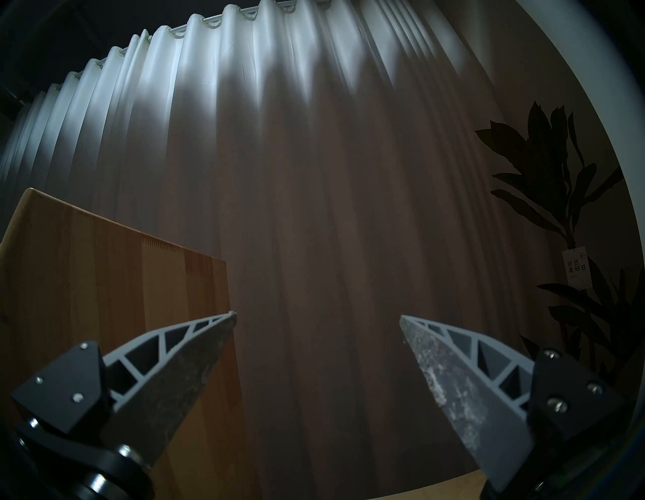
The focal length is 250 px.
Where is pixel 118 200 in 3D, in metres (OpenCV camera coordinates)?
(-0.861, -0.202, 0.942)

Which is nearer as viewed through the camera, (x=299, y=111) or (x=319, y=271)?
(x=319, y=271)

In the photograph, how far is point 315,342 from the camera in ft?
2.65

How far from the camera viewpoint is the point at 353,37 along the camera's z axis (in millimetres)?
1073

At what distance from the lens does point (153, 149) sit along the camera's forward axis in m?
1.01

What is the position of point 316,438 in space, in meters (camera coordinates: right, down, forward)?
(-0.009, 0.626, 0.736)

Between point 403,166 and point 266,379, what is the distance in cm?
92.9

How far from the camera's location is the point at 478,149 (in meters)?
0.94

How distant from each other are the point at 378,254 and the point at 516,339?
608 millimetres

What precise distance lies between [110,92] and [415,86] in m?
1.56

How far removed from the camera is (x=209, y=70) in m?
1.11

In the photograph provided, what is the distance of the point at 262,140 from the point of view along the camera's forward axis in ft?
3.29

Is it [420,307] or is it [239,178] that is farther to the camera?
[239,178]

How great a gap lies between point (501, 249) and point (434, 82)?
79.0 cm

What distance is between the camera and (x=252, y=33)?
1.19m

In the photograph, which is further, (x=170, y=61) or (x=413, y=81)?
(x=170, y=61)

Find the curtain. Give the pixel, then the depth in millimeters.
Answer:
(313, 174), 952 millimeters

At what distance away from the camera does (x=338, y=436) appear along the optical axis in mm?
739
